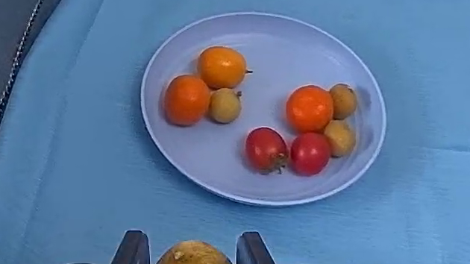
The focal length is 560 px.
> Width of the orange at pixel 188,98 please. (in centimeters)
3.4
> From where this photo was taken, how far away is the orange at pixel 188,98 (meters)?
0.406
